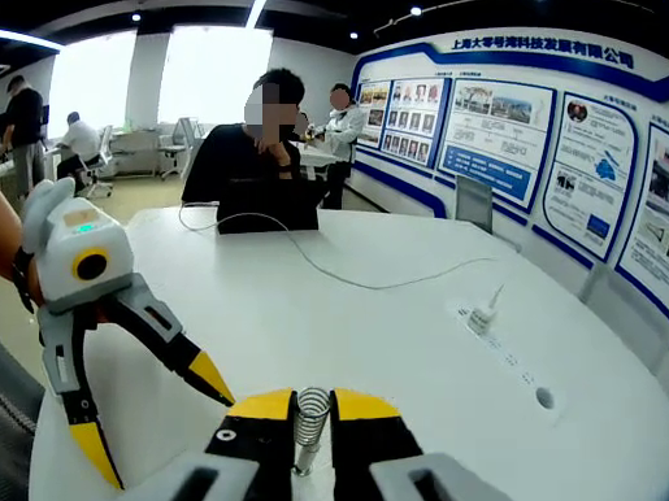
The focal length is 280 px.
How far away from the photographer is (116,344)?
222mm

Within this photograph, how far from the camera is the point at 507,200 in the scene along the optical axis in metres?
1.910

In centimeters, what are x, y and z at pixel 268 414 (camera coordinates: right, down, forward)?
(-2.1, 5.3, 7.5)

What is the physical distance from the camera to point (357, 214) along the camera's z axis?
79.8cm

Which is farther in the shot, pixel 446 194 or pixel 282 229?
pixel 446 194

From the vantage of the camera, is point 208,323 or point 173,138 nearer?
point 208,323

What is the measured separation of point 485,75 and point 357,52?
2.872 meters

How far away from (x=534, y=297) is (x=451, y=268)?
24.8cm

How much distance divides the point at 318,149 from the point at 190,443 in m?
2.639

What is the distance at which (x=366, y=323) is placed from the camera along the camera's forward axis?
1.183 ft

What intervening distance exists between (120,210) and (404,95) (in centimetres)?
363.4

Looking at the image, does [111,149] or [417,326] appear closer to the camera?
[417,326]

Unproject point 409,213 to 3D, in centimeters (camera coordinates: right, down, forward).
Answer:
(88.0, -43.3, 309.7)

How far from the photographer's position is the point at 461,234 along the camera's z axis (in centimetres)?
87.0

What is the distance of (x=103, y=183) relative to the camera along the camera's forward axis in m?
2.784

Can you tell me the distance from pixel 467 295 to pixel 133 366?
21.47 inches

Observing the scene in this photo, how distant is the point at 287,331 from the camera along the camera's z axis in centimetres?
31.9

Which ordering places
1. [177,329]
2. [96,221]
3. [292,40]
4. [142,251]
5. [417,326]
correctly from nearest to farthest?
[96,221], [177,329], [417,326], [142,251], [292,40]

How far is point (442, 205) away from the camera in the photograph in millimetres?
2626

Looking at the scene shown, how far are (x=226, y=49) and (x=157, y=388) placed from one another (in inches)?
180.93

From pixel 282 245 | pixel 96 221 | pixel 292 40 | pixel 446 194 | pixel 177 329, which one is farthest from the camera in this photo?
pixel 292 40

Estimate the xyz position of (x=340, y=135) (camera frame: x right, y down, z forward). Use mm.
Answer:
(71, -1040, 2329)

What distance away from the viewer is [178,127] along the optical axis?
3.435m
